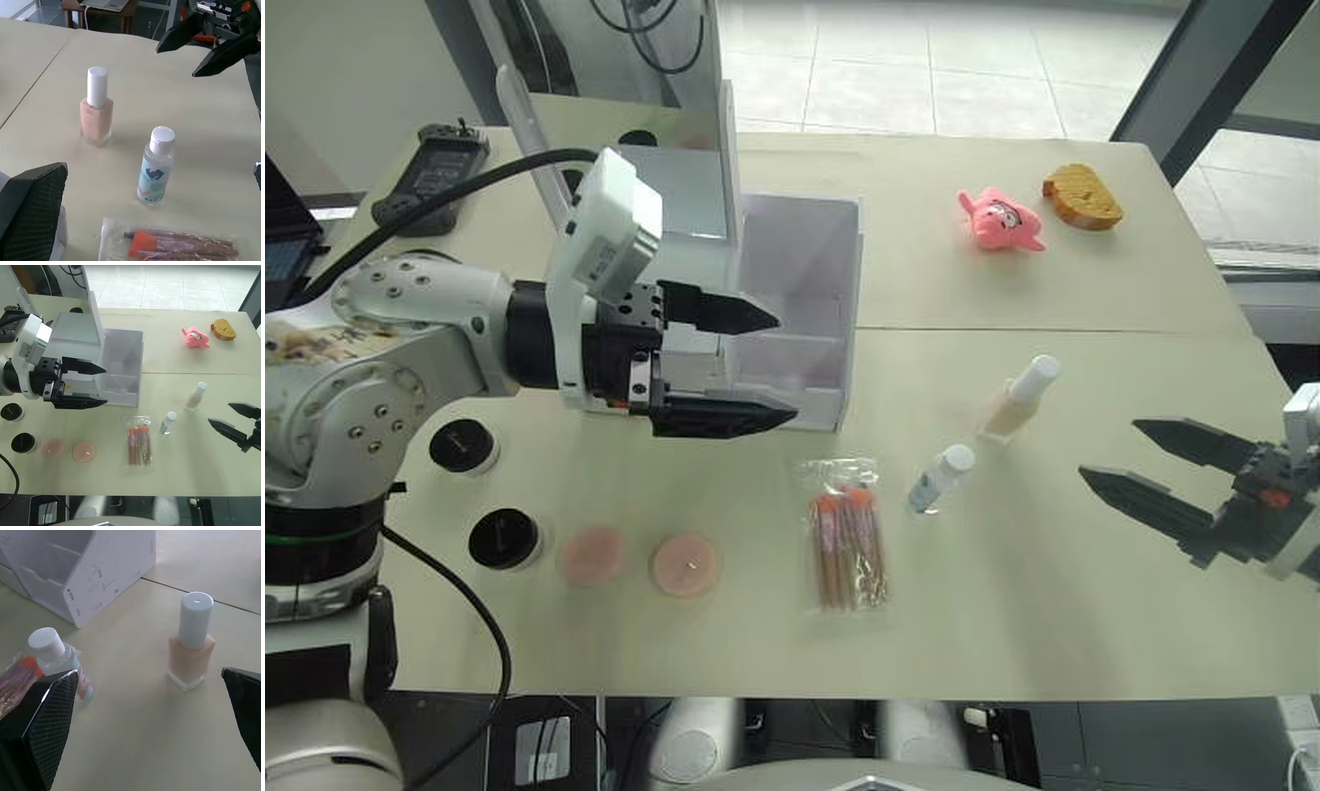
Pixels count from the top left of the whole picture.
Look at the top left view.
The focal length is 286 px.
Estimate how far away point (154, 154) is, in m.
0.285
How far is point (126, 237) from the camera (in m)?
0.298
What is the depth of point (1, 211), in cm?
6.5
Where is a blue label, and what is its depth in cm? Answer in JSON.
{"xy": [153, 180], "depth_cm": 30.2}
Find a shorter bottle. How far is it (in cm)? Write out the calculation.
Location: (156, 165)
Endpoints: (141, 161), (172, 168)
Size in the image = √((172 − 141)² + (168 − 161)²) = 32 px
Real size ≈ 3.3 cm
Depth = focal length × real size ÷ size in the image = 286 × 3.3 ÷ 32 = 29.5 cm
